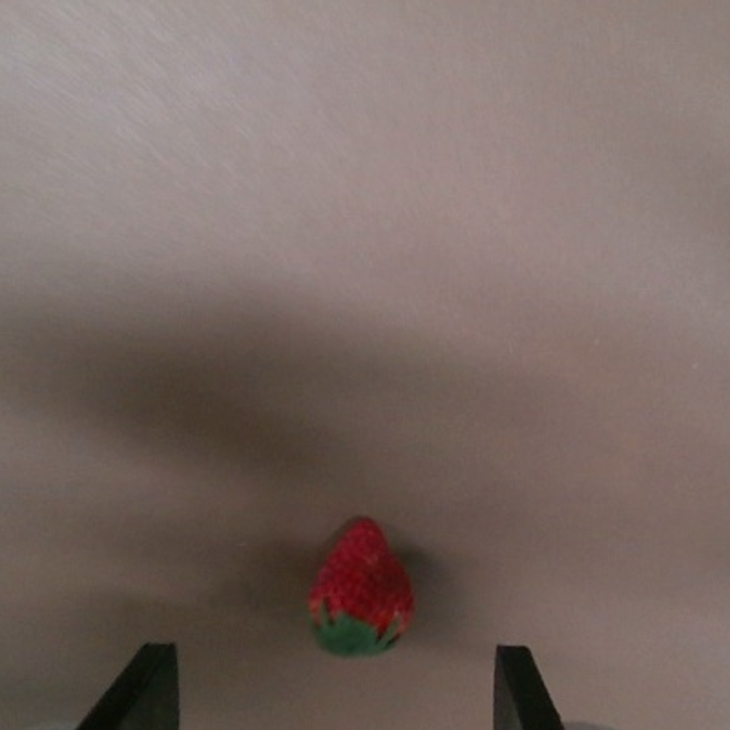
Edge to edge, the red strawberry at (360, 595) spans 3 cm.
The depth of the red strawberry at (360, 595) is 20 cm.
